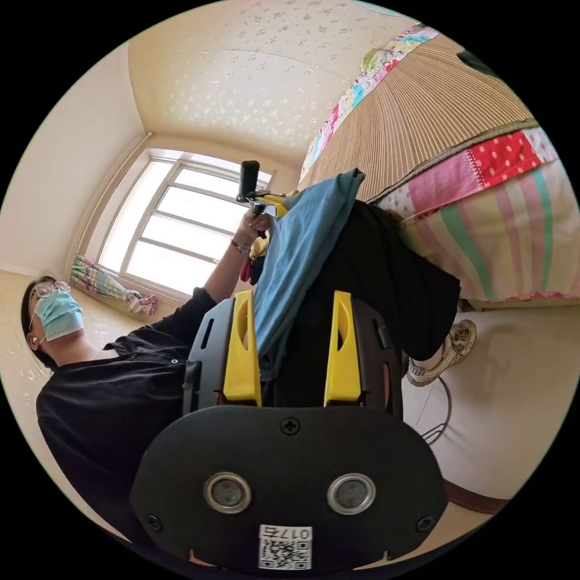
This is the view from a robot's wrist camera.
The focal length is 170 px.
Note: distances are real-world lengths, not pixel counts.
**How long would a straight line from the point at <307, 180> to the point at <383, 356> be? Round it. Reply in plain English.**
50 inches

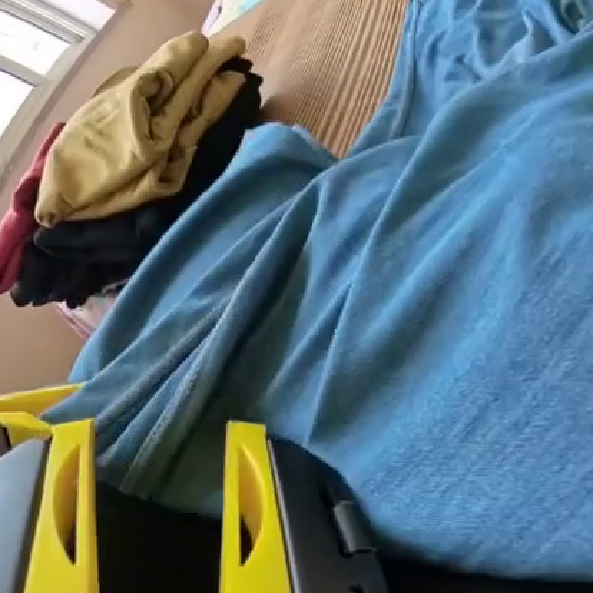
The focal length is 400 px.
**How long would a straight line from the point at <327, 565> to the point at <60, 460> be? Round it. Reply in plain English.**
3 inches

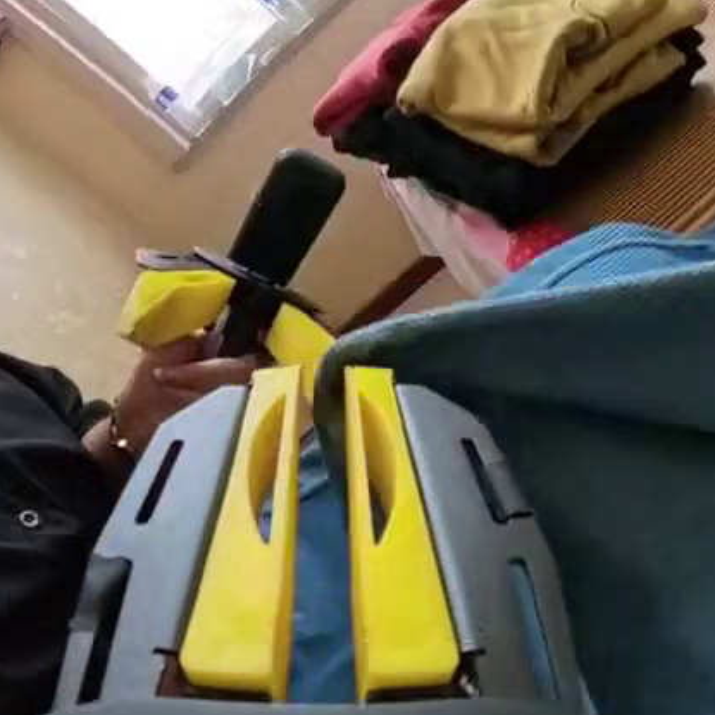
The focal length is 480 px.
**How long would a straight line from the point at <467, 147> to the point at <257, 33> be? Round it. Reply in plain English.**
48 inches

